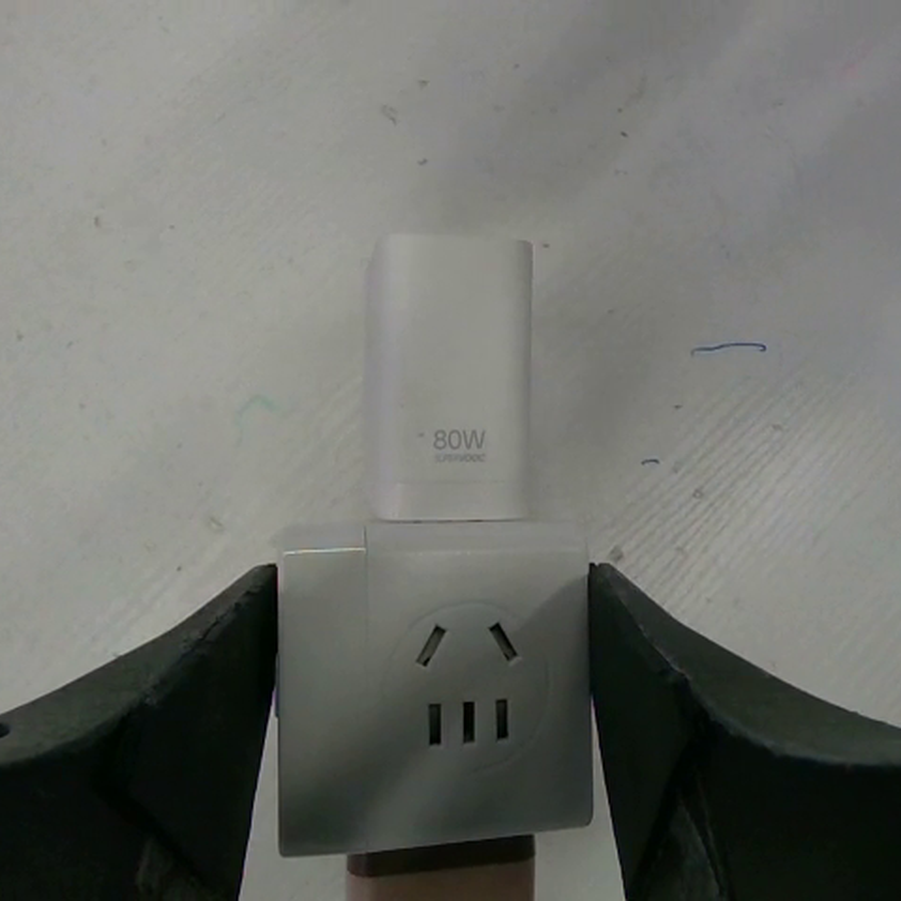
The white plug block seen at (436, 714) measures 56 millimetres across.
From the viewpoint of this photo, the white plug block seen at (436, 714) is 129 millimetres away.
